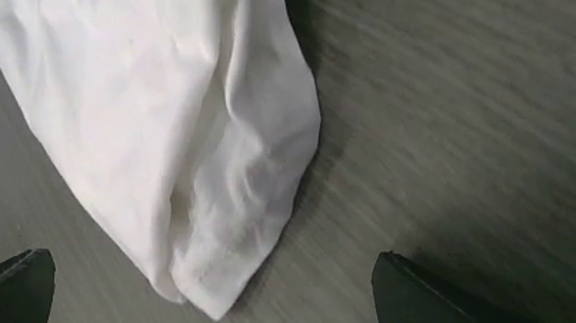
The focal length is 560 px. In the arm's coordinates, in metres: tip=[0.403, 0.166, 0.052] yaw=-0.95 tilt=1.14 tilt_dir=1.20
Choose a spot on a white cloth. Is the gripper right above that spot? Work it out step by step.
White cloth: at (147, 49)
Spot straight below the gripper: (309, 255)
Error right in the picture ≈ -0.044 m
Error up in the picture ≈ 0.067 m
Picture right, in the arm's axes = (cos(yaw), sin(yaw)) = (cos(-0.95), sin(-0.95)) = (0.582, -0.813)
Picture up, in the arm's axes = (-sin(yaw), cos(yaw)) = (0.813, 0.582)
Move = error right · picture right + error up · picture up = -0.044 · (0.582, -0.813) + 0.067 · (0.813, 0.582) = (0.029, 0.075) m
Goal = tip + move = (0.403, 0.166) + (0.029, 0.075) = (0.432, 0.241) m
Length of the move = √(0.029² + 0.075²) = 0.080 m
Lined up (within 0.02 m)? 0.080 ≥ 0.02, so no
